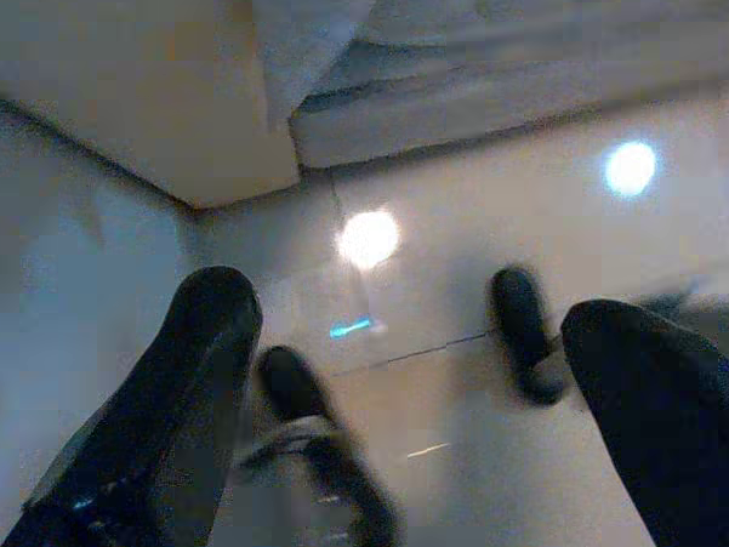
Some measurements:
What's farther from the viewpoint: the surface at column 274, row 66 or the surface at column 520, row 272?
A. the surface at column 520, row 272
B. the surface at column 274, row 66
A.
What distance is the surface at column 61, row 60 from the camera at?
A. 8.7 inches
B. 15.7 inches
A.
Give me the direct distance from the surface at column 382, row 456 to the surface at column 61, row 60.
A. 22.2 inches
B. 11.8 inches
A.
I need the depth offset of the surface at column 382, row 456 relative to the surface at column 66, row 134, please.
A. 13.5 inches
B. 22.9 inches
A.
